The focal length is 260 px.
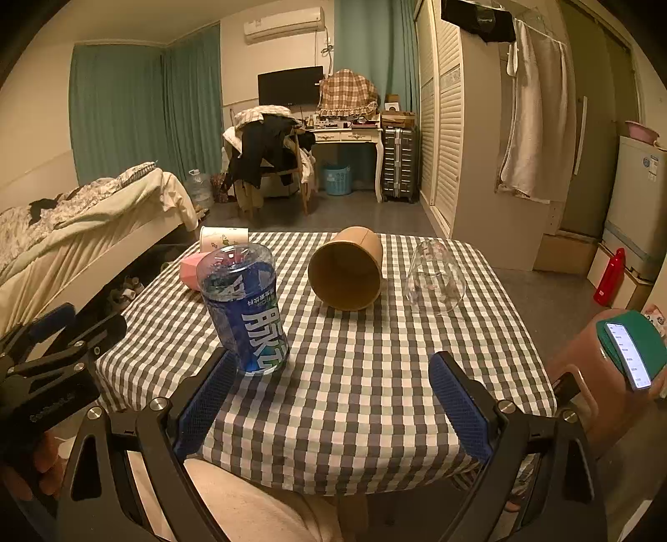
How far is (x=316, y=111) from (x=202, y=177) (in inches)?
55.71

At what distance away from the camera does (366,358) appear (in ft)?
0.815

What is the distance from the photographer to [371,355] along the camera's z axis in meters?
0.253

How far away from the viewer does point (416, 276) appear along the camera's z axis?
36.9 centimetres

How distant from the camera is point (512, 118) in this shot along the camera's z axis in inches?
33.04

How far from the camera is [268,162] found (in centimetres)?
160.4

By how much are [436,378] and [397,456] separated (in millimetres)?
116

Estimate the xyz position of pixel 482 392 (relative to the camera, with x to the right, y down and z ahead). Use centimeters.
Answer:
(5.3, 4.0, 7.4)

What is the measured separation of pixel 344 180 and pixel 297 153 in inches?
32.45

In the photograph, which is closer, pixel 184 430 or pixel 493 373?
pixel 184 430

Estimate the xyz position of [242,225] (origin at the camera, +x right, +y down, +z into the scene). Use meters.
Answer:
(-0.754, -0.456, 2.014)

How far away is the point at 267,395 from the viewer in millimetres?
213

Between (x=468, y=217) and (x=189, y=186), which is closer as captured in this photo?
(x=468, y=217)

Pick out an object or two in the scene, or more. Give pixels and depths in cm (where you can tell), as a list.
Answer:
- blue plastic cup [244,308]: 19.5 cm
- phone [629,348]
- pink stool [591,375]
- brown paper cup [347,269]: 35.4 cm
- clear glass cup [436,277]

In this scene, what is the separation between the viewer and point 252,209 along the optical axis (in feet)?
6.700

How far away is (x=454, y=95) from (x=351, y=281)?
1542 mm

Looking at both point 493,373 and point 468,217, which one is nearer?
point 493,373

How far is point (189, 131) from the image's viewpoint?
2.658 meters
